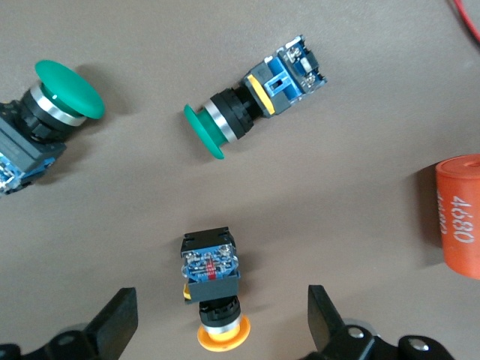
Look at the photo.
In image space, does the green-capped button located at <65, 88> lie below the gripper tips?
No

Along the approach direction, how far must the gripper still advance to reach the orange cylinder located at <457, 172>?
38 millimetres

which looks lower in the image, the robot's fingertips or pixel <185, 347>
Pixel <185, 347>

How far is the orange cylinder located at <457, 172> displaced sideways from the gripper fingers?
Right 157 millimetres

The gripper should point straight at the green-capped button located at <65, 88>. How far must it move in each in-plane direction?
Left 82 millimetres and up 113 millimetres

